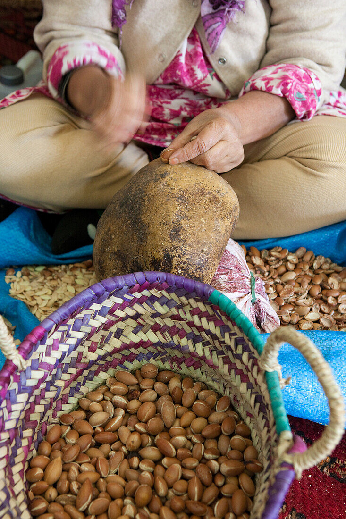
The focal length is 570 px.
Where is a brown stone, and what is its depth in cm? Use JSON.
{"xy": [166, 222], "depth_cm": 62.1}
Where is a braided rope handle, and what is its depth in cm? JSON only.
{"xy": [328, 389], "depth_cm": 42.6}
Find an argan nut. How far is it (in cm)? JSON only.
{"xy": [84, 496], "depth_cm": 52.1}
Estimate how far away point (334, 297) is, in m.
0.794
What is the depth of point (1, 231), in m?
0.821
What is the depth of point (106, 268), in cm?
67.5
